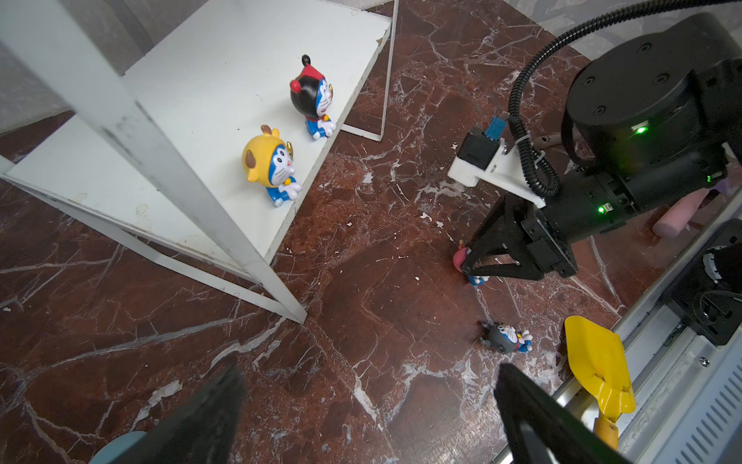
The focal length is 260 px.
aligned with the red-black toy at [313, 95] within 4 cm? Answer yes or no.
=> No
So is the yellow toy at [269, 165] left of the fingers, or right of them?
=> Left
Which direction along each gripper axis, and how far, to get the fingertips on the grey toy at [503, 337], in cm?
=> 14.7 cm to the right, then 13.5 cm down, then 14.1 cm forward
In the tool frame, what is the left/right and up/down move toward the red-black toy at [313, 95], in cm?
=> 3.6 cm to the left, then 8.5 cm up
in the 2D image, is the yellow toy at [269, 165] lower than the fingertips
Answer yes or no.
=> No
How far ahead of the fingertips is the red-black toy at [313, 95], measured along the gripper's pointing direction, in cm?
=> Roughly 13.7 cm
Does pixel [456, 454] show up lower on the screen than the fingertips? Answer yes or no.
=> Yes
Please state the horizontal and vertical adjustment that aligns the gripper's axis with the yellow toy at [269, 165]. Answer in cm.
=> 5.7 cm to the left, then 5.2 cm up
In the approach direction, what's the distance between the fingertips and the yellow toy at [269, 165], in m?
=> Roughly 0.091 m
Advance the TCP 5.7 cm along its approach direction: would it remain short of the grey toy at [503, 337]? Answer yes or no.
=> Yes
